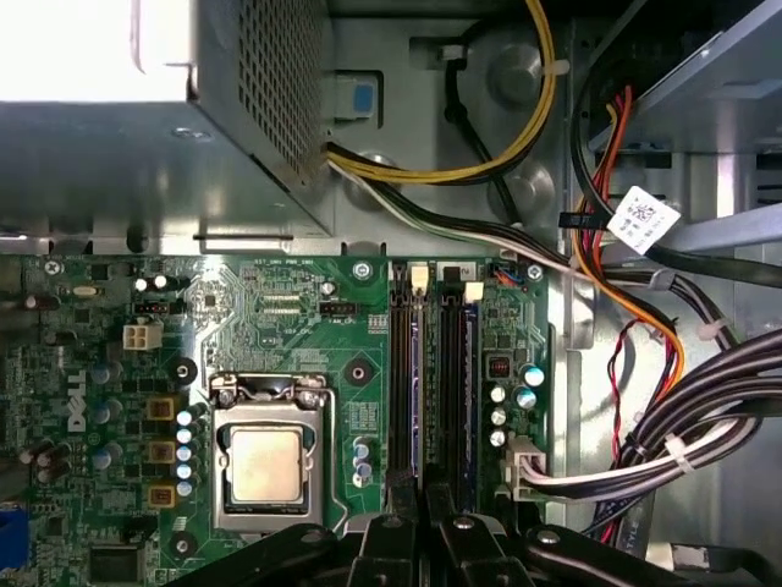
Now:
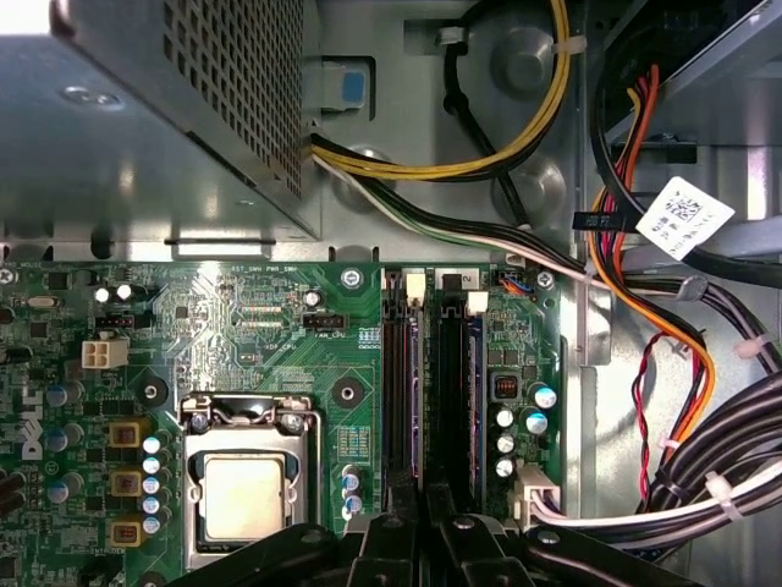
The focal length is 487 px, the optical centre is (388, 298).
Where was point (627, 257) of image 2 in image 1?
[605, 252]
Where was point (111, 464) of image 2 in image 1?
[147, 435]
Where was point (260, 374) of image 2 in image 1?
[280, 356]
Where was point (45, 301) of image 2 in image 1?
[88, 290]
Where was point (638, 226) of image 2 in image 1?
[609, 226]
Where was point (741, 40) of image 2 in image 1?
[695, 70]
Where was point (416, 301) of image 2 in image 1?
[419, 291]
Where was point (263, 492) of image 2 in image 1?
[283, 460]
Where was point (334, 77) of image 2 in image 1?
[346, 89]
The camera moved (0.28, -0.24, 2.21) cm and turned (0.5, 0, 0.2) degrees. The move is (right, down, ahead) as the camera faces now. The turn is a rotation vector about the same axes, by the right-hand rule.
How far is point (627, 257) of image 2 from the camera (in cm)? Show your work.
Match in image 1: (605, 252)
Lens distortion: small
Without the rotation = (605, 252) rotated by (-0.5, 0, -0.2) degrees = (605, 256)
Disparity in x = 605 - 627 = -22 px
Pixels from centre = 605 - 388 = 217 px
Depth = (focal length × move right - pixels from centre × move ahead) / disparity = (487 × 0.28 - 217 × 2.21) / (-22) = (136.36 - 479.57) / (-22) = -343.21 / (-22) = 15.6 cm
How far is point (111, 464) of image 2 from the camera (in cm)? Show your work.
Match in image 1: (147, 435)
Lens distortion: small
Without the rotation = (147, 435) rotated by (-0.5, 0, -0.2) degrees = (147, 440)
Disparity in x = 147 - 111 = 36 px
Pixels from centre = 147 - 388 = -241 px
Depth = (focal length × move right - pixels from centre × move ahead) / disparity = (487 × 0.28 - (-241) × 2.21) / 36 = (136.36 - (-532.61)) / 36 = 668.97 / 36 = 18.6 cm
